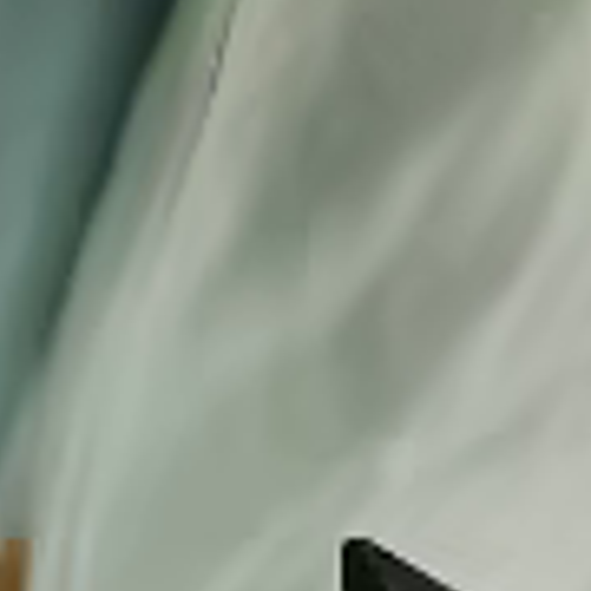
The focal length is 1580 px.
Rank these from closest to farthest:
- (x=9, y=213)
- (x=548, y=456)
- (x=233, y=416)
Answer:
(x=9, y=213), (x=233, y=416), (x=548, y=456)

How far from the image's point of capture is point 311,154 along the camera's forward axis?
288 mm

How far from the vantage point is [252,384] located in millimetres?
314

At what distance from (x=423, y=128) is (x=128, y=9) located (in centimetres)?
9.3

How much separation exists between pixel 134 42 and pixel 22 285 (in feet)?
0.137

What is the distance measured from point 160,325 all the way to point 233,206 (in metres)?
0.025

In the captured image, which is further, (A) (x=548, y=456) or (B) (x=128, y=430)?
(A) (x=548, y=456)

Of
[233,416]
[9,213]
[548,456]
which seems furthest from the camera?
[548,456]

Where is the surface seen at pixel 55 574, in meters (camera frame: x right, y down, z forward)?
(-0.045, 0.053, 0.297)

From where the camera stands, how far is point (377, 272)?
328 millimetres

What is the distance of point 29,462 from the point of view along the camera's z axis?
0.271m

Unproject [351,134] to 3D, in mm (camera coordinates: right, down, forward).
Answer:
(10, -30, 295)

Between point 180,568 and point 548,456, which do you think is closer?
point 180,568

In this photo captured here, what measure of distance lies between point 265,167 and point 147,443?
57mm

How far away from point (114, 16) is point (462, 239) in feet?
0.441

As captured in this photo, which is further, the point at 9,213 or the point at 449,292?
the point at 449,292

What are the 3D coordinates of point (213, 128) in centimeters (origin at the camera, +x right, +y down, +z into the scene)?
(-1.4, -2.8, 26.4)

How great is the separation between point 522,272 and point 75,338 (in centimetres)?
14.7

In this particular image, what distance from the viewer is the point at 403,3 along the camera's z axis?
0.286m

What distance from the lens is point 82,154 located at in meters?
0.242

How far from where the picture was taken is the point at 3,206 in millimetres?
235

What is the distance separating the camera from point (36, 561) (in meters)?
0.289

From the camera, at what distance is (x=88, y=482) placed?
28.8cm
